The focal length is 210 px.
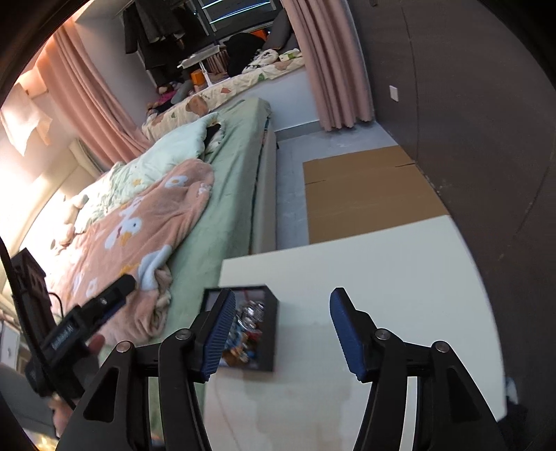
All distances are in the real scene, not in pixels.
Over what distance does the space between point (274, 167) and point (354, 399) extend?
3.613 ft

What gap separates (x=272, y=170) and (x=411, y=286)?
956mm

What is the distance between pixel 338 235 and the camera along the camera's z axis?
2.933 ft

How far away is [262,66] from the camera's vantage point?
1231 mm

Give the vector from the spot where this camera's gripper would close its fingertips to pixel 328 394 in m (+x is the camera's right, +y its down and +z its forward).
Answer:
(0.058, 0.159, 0.083)

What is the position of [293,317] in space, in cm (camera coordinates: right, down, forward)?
(1.8, 11.5, 29.6)

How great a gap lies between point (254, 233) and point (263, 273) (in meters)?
0.321

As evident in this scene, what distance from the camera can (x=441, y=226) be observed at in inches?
11.42

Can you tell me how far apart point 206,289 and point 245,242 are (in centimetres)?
25.8

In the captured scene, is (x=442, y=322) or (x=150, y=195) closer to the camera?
(x=442, y=322)

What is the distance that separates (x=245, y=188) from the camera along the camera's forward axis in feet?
2.128

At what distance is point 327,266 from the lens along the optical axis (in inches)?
12.97

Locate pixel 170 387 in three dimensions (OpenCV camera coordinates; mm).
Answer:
(-35, 46, 48)

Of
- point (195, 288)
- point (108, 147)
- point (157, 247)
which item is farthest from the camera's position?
point (108, 147)

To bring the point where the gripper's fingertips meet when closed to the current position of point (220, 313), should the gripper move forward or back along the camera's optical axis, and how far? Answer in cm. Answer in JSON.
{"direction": "back", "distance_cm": 3.5}

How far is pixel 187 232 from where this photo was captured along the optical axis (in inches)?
19.86

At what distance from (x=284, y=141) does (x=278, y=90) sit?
436mm

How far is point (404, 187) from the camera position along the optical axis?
922 mm

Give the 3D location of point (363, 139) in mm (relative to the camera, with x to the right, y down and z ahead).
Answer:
(570, -687, 1292)

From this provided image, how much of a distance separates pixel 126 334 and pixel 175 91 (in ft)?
7.943

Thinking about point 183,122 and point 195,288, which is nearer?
point 195,288

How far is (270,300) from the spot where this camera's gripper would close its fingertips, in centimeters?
16.3

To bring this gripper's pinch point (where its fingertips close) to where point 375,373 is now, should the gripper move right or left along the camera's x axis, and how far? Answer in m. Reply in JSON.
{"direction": "right", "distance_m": 0.030}

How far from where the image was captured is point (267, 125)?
1247mm

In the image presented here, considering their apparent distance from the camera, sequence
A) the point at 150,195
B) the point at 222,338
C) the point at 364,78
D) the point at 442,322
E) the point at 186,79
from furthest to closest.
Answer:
the point at 186,79 > the point at 364,78 > the point at 150,195 > the point at 442,322 > the point at 222,338

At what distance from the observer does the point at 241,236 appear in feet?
1.759

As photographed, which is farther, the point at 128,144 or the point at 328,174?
the point at 128,144
